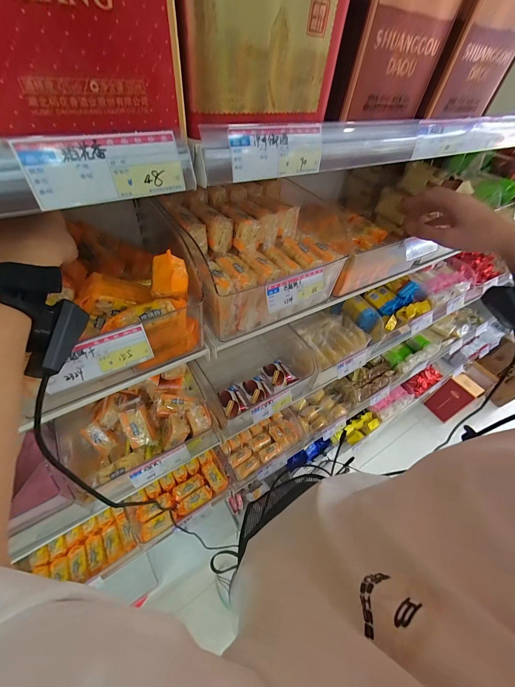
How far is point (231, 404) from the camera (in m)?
0.639
